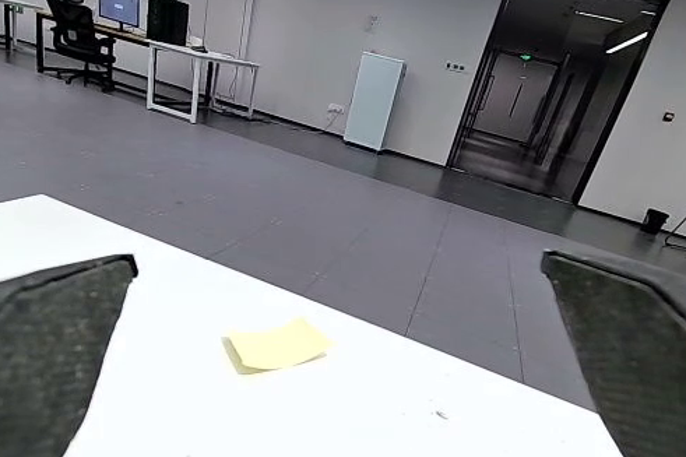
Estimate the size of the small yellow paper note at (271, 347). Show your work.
Real size ≈ 8.8 cm
Endpoints: (237, 355), (325, 336)
Apparent size = √((325 - 237)² + (355 - 336)²) = 90 px
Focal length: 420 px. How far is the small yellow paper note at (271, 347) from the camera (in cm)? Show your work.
Depth = focal length × real size / apparent size = 420 × 8.8 / 90 = 41.1 cm
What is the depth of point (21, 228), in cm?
47.5
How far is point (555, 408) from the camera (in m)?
0.426
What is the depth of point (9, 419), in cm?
6.2
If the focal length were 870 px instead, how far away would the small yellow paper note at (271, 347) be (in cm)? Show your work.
Depth = focal length × real size / apparent size = 870 × 8.8 / 90 = 85.1 cm
